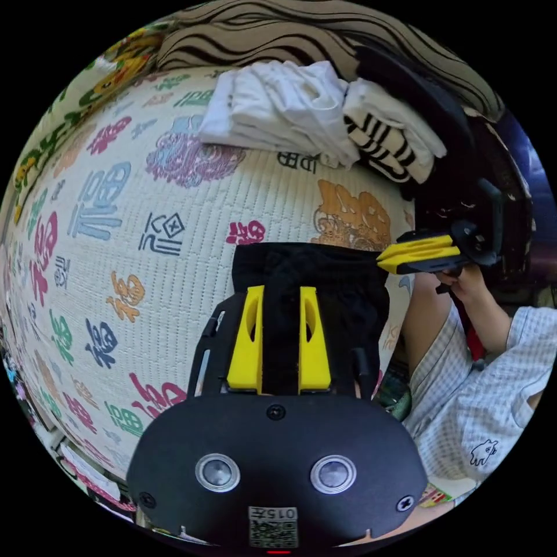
- point (282,176) depth value: 24.2 cm
- point (293,229) camera range: 24.6 cm
- more remote of point (422,293) and point (170,188): Point (422,293)
- point (340,191) camera depth: 26.9 cm
- closer: point (227,249) or point (358,188): Point (227,249)
- 3D distance between point (422,293) and point (293,229): 35.4 cm
